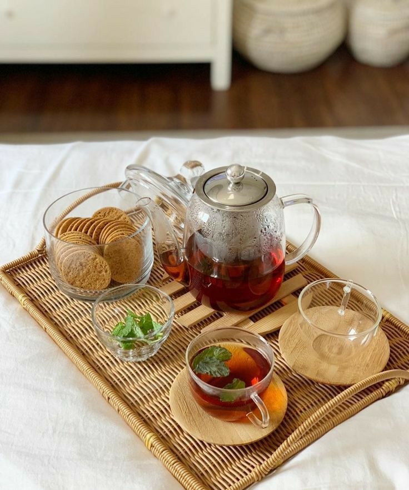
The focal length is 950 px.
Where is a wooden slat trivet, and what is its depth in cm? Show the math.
Location: (245, 315)
Endpoints: (201, 331), (306, 279)
Apparent size = sqrt((306 - 201)^2 + (331 - 279)^2) = 117 px
True size ≈ 13.7 cm
Distance from the camera = focal length * true size / apparent size = 950 * 13.7 / 117 = 111.2 cm
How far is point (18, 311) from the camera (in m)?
1.104
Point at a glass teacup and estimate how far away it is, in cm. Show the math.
Location: (234, 372)
Endpoints: (213, 330), (255, 424)
Apparent size = sqrt((255 - 213)^2 + (424 - 330)^2) = 103 px
True size ≈ 10.6 cm
Distance from the camera = focal length * true size / apparent size = 950 * 10.6 / 103 = 97.8 cm
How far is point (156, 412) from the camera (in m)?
0.976
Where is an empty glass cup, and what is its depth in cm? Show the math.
Location: (338, 319)
Endpoints: (329, 278), (345, 362)
Apparent size = sqrt((345 - 329)^2 + (362 - 278)^2) = 86 px
True size ≈ 9.5 cm
Distance from the camera = focal length * true size / apparent size = 950 * 9.5 / 86 = 104.9 cm
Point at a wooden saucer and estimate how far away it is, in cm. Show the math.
Location: (221, 427)
Endpoints: (172, 412), (283, 417)
Apparent size = sqrt((283 - 172)^2 + (417 - 412)^2) = 111 px
True size ≈ 11.2 cm
Distance from the camera = focal length * true size / apparent size = 950 * 11.2 / 111 = 95.9 cm
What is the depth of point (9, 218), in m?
1.266
